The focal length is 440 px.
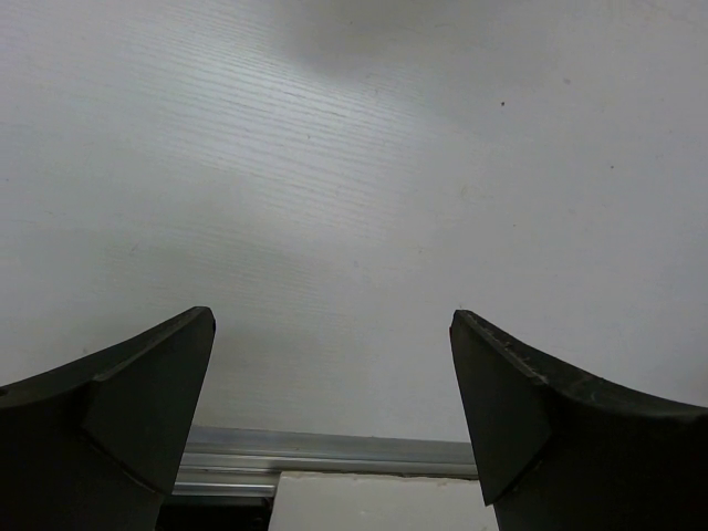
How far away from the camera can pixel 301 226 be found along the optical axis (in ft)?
0.974

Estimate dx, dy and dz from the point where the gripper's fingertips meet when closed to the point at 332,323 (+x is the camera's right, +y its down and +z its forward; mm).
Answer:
(-4, 22, 166)

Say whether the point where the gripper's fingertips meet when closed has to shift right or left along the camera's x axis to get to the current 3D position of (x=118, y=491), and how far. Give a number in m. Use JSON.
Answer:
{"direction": "left", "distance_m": 0.043}

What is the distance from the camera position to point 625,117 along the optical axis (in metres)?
0.353

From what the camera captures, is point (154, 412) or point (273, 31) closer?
point (154, 412)

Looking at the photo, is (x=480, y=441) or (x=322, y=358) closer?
(x=480, y=441)

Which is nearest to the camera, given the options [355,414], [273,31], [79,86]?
[79,86]

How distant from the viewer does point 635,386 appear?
1.344 ft

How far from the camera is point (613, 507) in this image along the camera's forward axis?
2.47 inches

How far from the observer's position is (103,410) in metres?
0.085

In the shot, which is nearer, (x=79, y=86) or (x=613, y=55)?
(x=79, y=86)

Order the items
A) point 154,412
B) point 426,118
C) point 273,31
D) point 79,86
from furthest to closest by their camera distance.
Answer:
point 426,118, point 273,31, point 79,86, point 154,412

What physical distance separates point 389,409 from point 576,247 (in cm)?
20.6

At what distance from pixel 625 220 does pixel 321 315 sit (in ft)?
0.907

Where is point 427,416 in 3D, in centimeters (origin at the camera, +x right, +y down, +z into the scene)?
(6.6, 11.9, 35.1)

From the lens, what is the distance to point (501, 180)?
0.332 meters

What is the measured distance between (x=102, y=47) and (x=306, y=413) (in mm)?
270

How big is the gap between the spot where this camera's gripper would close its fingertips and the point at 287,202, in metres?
0.159

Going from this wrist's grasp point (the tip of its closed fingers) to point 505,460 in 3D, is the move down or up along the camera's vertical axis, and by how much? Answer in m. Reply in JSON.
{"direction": "down", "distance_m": 0.027}

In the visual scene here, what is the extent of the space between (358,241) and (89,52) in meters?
0.199

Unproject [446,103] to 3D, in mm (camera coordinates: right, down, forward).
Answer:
(72, -119, 309)

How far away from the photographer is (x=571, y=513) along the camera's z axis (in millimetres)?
73

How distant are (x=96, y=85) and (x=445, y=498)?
39.3 centimetres

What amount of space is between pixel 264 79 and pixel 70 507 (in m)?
0.256

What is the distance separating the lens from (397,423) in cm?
34.5

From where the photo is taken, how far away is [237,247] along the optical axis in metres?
0.288

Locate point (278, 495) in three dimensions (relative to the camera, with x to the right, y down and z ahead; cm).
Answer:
(-5.0, 16.8, 32.1)
